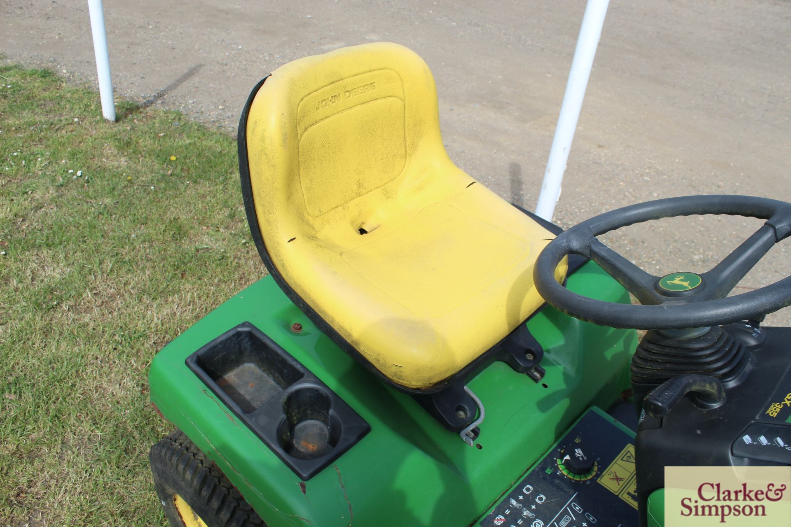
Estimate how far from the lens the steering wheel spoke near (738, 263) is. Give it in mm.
1170 millimetres.
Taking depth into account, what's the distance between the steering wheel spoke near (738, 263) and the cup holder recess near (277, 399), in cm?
63.4 centimetres.
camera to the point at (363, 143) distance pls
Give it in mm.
1440 millimetres.
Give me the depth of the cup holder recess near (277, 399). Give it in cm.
131.1 centimetres.
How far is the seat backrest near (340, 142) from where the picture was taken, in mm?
1401 millimetres.
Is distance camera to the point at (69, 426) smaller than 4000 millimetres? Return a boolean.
True
